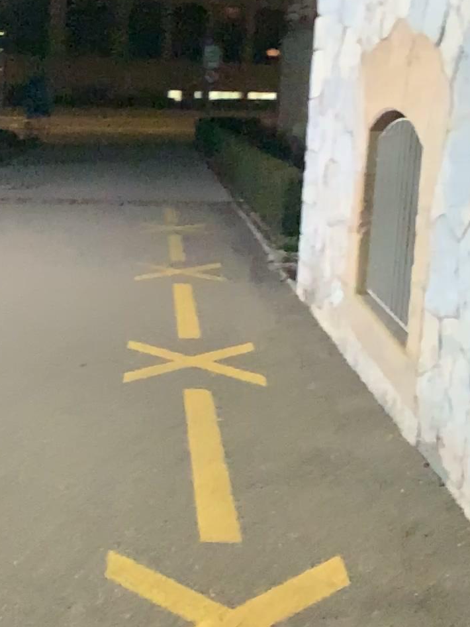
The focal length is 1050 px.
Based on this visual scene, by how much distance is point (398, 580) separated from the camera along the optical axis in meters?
3.47

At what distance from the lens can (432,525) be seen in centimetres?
389

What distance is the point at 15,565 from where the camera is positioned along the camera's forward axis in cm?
344

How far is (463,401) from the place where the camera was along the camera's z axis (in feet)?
14.0

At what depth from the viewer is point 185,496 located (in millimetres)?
4120

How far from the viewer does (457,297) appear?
4.37 m

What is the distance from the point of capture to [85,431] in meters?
4.81

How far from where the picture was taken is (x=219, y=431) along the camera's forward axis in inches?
191
